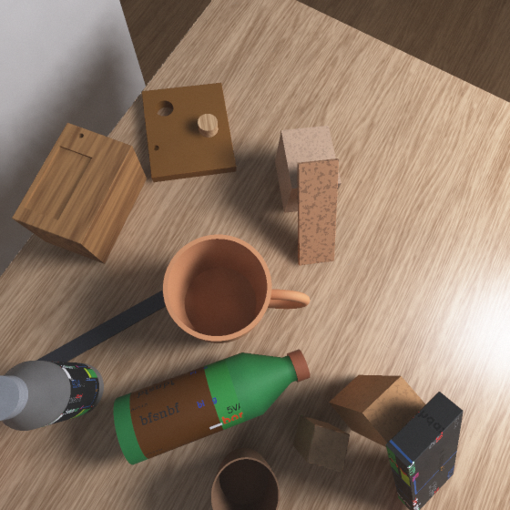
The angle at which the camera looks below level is 74°.
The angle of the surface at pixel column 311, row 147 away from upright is 90°.
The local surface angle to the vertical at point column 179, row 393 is 62°.
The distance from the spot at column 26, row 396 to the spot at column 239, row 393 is 172 mm.
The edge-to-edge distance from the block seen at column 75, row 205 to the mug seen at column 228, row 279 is 90 mm.
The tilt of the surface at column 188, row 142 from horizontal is 0°.
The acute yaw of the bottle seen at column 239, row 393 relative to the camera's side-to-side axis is 20°.
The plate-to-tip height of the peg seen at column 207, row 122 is 14 mm.
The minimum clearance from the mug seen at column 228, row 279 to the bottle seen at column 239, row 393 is 14 mm.
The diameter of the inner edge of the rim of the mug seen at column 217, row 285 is 90 mm.
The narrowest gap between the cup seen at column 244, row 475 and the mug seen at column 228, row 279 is 99 mm.
